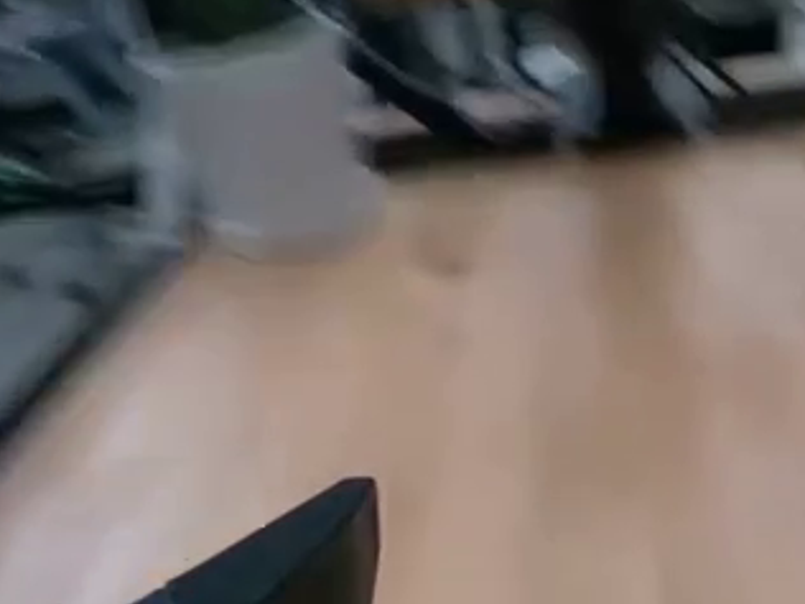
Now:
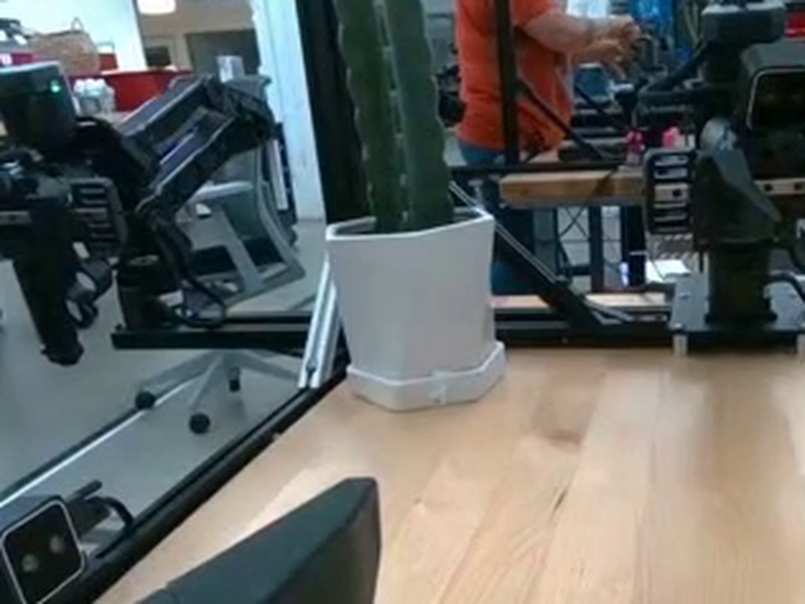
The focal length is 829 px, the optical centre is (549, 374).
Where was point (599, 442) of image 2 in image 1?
[492, 271]
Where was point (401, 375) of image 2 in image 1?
[268, 223]
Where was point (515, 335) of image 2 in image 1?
[388, 159]
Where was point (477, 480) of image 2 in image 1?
[364, 331]
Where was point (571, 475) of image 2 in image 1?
[466, 312]
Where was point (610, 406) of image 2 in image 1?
[497, 229]
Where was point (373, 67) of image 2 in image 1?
out of view
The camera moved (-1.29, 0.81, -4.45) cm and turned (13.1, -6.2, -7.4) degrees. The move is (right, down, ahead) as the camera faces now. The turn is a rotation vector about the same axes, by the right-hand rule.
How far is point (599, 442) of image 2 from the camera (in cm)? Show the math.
In image 1: (492, 271)
Lens distortion: small
With the camera's turn undone = (492, 271) rotated by (-13.1, 6.2, 7.4) degrees = (583, 460)
Parallax in y = 460 - 442 = 18 px
Pixels from centre = 460 - 374 = 86 px
Depth = (focal length × move down - pixels from centre × move ahead) / parallax = (829 × 0.81 - 86 × (-4.45)) / 18 = (671.49 - (-382.7)) / 18 = 1054.19 / 18 = 58.6 cm
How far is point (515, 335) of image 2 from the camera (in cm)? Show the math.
In image 1: (388, 159)
Lens distortion: small
With the camera's turn undone = (388, 159) rotated by (-13.1, 6.2, 7.4) degrees = (499, 342)
Parallax in x = 499 - 515 = -16 px
Pixels from centre = 499 - 549 = -50 px
Depth = (focal length × move right - pixels from centre × move ahead) / parallax = (829 × (-1.29) - (-50) × (-4.45)) / (-16) = (-1069.41 - 222.5) / (-16) = -1291.91 / (-16) = 80.7 cm
